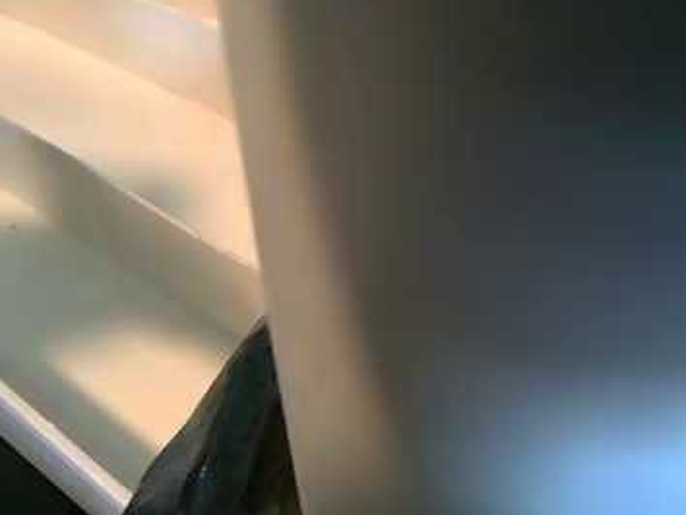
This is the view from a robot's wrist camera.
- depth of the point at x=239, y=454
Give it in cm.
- Maybe 6.7 centimeters.
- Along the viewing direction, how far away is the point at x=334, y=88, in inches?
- About 1.9 inches.
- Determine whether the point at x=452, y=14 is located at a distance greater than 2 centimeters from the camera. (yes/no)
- yes
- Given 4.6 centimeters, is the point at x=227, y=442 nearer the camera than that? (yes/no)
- no
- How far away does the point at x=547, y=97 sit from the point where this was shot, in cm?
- The camera is 4.3 centimeters from the point at x=547, y=97.
